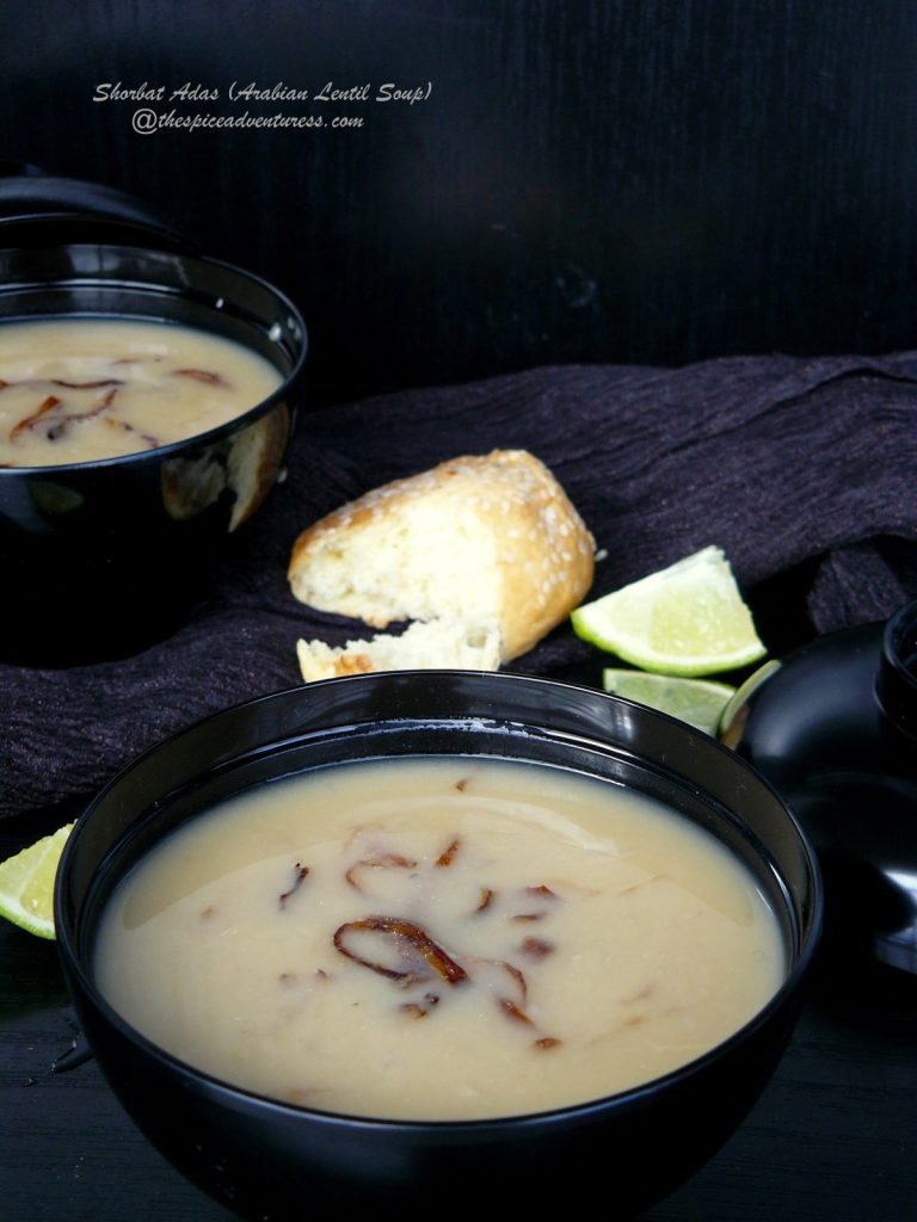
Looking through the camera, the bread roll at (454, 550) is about 588 millimeters away.
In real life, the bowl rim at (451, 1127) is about 118 millimeters long.
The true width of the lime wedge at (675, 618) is 26 millimeters.
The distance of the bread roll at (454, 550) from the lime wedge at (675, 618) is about 56 millimeters.
